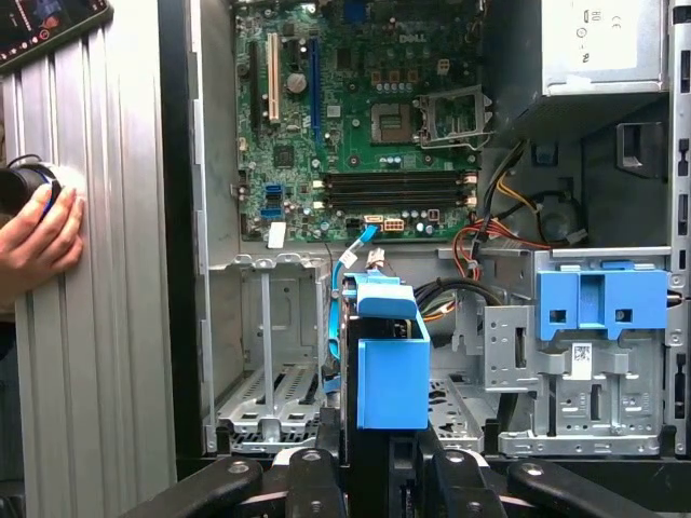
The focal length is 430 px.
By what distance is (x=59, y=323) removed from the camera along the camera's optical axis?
475mm

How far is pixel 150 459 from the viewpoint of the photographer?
48.0cm

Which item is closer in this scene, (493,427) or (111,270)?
(493,427)

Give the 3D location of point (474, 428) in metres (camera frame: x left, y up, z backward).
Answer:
(-0.097, -0.123, -0.317)

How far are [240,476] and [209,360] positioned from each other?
0.210 metres

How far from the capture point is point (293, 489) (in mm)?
94

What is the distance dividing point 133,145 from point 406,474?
463 mm

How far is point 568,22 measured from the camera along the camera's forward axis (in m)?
0.282

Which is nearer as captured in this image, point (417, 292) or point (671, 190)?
point (671, 190)

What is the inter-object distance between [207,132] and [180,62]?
0.296ft

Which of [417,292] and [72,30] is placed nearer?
[417,292]

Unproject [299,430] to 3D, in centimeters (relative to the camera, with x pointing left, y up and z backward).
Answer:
(3.3, -11.8, -30.4)

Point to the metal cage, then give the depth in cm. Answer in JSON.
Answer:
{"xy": [572, 379], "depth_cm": 28.8}

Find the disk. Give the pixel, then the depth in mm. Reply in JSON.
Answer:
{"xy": [389, 366], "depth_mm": 123}

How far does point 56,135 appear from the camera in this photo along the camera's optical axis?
1.546 feet

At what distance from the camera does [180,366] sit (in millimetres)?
292

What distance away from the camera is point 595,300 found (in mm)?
282

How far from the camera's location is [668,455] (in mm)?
280

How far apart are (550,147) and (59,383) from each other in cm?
59.0
